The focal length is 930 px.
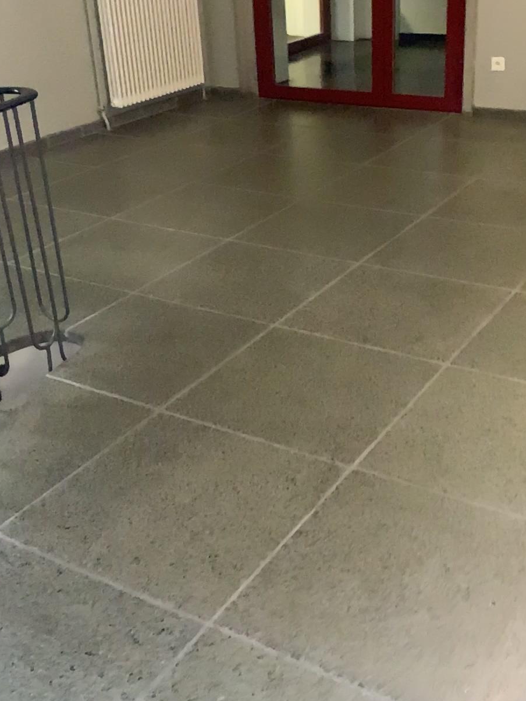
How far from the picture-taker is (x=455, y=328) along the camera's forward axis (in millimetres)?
3295

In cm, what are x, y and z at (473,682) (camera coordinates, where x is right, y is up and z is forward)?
(42, -67, 188)

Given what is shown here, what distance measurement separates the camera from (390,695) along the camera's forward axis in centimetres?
187

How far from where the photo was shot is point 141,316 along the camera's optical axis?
11.6 ft

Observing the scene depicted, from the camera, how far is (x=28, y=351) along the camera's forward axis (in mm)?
3297

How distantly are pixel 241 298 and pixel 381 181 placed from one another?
1.61m

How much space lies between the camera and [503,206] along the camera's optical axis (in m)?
4.44

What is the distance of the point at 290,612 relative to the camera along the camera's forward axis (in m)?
2.10

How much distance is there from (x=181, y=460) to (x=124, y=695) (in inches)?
33.5

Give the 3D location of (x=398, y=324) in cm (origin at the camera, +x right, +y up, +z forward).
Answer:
(50, 9, 336)

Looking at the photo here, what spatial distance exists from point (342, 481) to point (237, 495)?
0.29 m

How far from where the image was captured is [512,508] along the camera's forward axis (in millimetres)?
2370

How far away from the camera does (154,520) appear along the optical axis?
244 cm

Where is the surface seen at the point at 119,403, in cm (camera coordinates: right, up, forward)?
(-46, -17, 298)

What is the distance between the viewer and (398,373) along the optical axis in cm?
304
